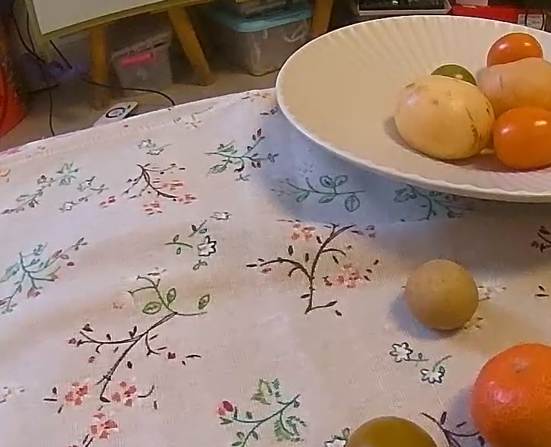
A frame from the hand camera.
line length the surface at (393, 299) to the surface at (108, 63): 105.1 centimetres
the surface at (288, 423) or the surface at (467, 59) farther away: the surface at (467, 59)
the surface at (108, 63)/the surface at (70, 269) closer to camera: the surface at (70, 269)
depth of the surface at (393, 299): 22.2 centimetres
the surface at (48, 240) range from camera: 27.6 centimetres
